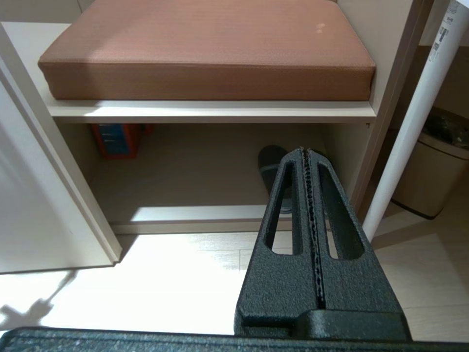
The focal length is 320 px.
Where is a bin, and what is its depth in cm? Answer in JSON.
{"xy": [451, 140], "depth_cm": 83.6}
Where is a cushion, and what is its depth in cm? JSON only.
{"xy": [145, 49], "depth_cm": 64.7}
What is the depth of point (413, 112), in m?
0.588
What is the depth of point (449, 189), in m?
0.905
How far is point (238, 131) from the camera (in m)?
1.171
